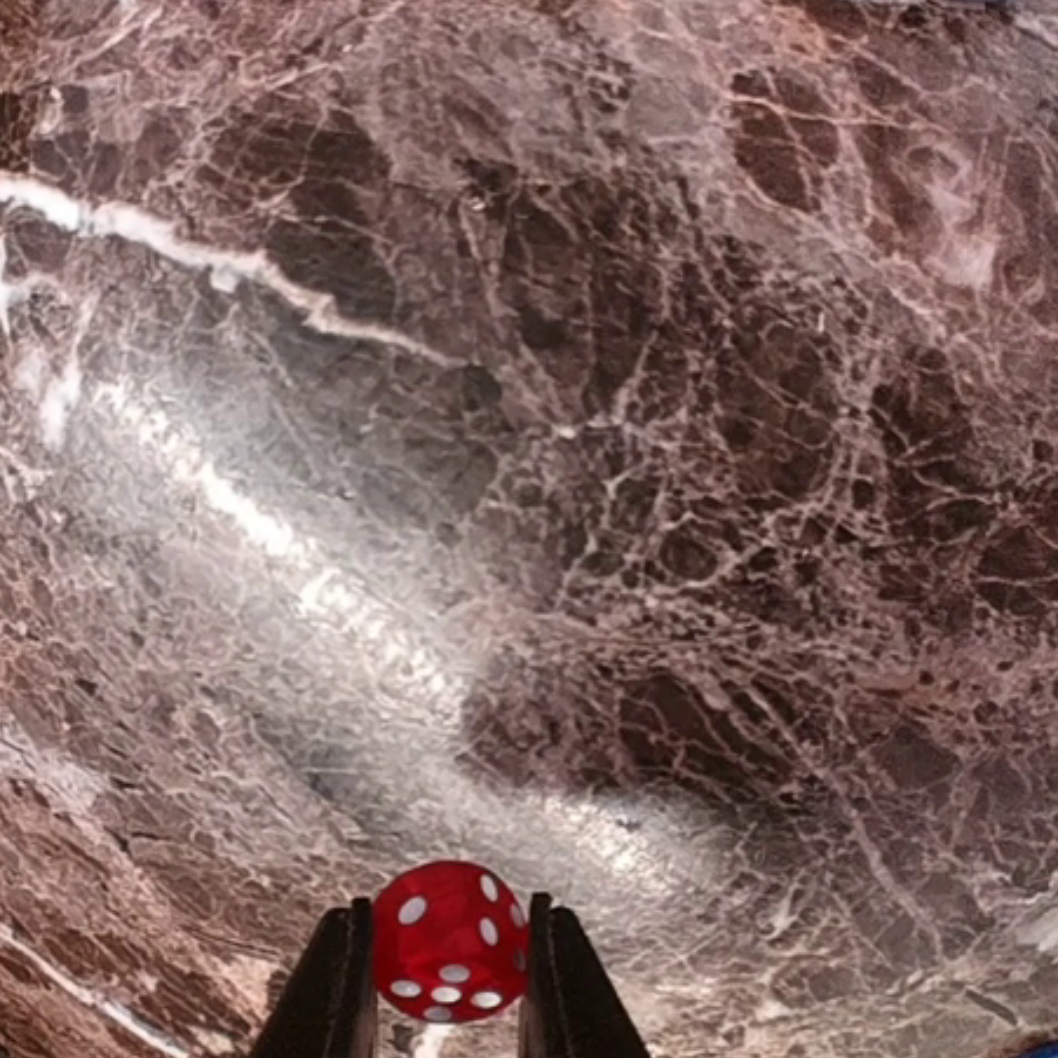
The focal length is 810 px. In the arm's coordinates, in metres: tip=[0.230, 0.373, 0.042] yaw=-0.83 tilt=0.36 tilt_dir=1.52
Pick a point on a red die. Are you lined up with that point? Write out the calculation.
Red die: at (451, 932)
Where the gripper would land: (494, 830)
Gap right in the image ~ 0.002 m
Gap up in the image ~ 0.008 m (as if seen from straight overhead; perspective puts the point's pixel below the landing spot)
Image right, in the arm's axes = (cos(yaw), sin(yaw)) = (cos(-0.83), sin(-0.83)) = (0.675, -0.738)
Image up, in the arm's axes = (-sin(yaw), cos(yaw)) = (0.738, 0.675)
Move = gap right * image right + gap up * image up = 0.002 * (0.675, -0.738) + 0.008 * (0.738, 0.675) = (0.007, 0.004) m
New position = tip + move = (0.230, 0.373) + (0.007, 0.004) = (0.237, 0.377) m
Length of the move = sqrt(0.007**2 + 0.004**2) = 0.008 m
Lined up (within 0.02 m)? 0.008 < 0.02, so yes
